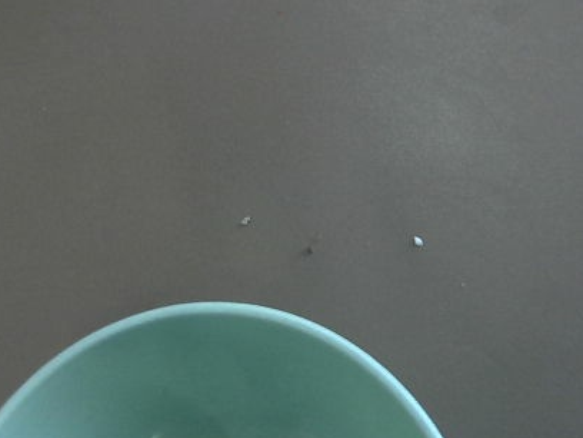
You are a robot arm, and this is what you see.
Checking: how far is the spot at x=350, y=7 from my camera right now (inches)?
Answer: The depth is 9.9 in.
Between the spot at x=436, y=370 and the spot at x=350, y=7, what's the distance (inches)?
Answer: Looks like 5.5 in.
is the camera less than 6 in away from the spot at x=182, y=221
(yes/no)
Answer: no
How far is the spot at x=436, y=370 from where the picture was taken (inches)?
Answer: It's about 7.9 in away.
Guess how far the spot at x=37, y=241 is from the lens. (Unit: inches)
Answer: 10.0 in.
